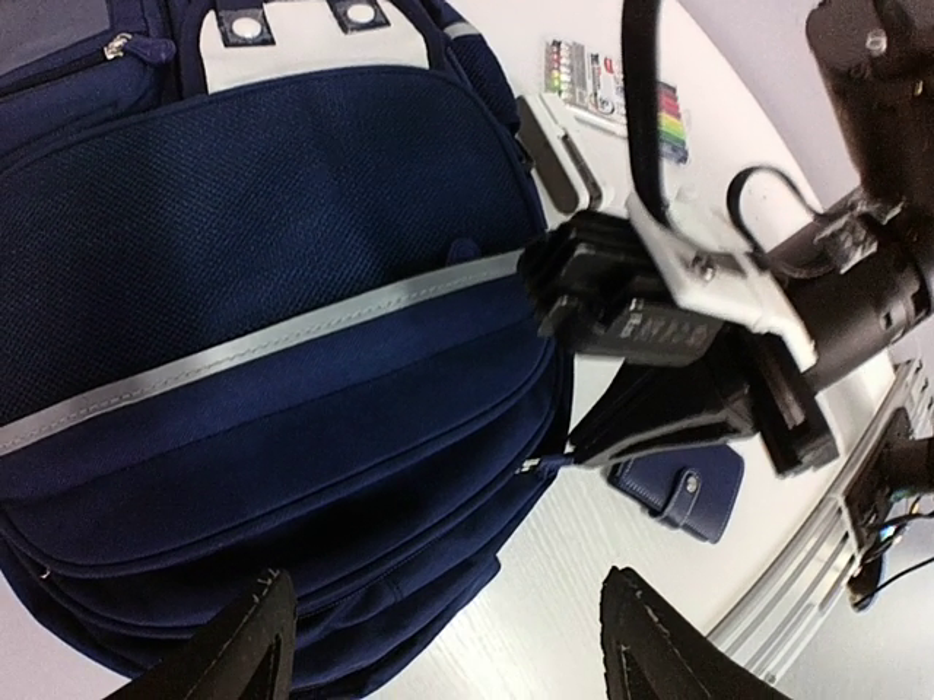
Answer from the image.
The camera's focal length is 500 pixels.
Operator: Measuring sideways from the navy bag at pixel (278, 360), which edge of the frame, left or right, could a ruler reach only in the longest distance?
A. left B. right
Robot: B
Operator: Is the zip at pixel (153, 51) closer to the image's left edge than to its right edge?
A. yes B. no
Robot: A
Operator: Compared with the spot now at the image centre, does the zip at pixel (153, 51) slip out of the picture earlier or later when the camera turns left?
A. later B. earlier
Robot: A
